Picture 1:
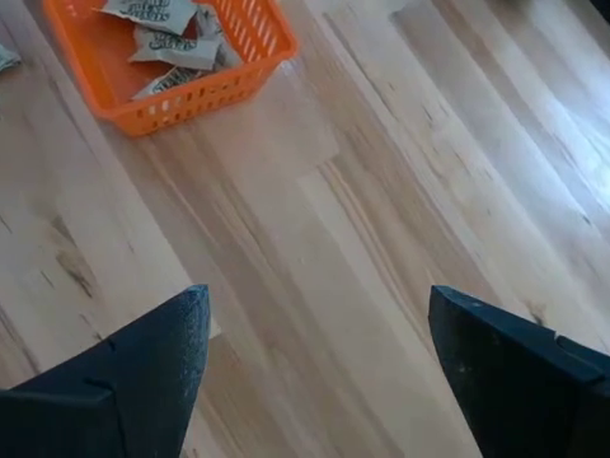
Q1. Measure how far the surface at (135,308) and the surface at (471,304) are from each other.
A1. 190 millimeters.

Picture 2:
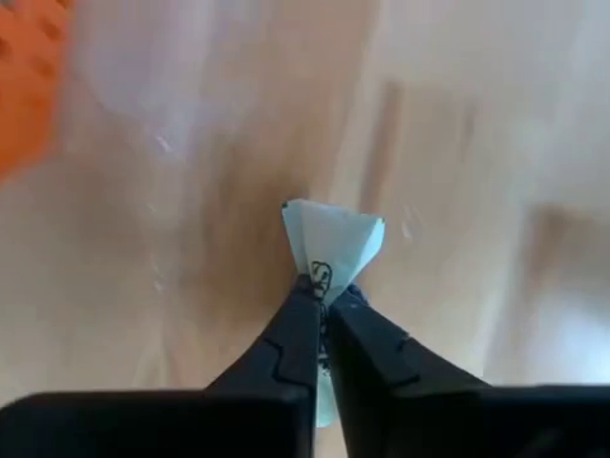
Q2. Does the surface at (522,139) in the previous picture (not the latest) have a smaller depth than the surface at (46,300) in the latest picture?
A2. Nope.

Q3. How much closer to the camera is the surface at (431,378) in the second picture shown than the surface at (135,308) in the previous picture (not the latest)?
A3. 164 millimeters.

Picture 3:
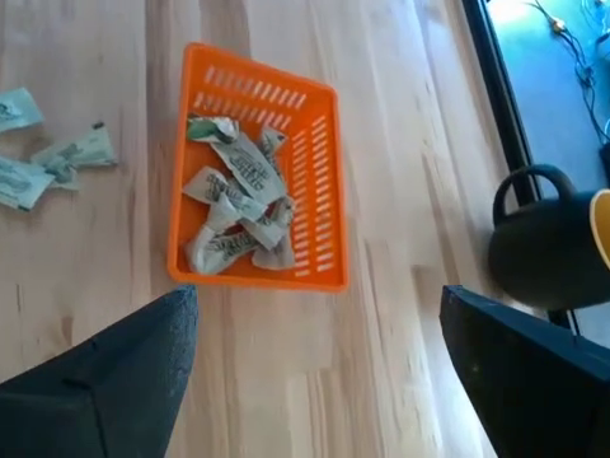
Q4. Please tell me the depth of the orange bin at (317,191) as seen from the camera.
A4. 298 millimeters.

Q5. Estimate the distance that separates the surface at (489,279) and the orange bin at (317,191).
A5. 226 millimeters.

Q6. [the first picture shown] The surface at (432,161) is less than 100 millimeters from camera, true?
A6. Nope.

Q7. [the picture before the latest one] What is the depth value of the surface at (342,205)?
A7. 99 millimeters.

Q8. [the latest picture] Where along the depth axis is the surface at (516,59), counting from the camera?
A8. 2392 millimeters.

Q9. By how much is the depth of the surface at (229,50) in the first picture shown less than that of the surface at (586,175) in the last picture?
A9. 2165 millimeters.

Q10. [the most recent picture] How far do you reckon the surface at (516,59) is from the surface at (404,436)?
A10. 2618 millimeters.

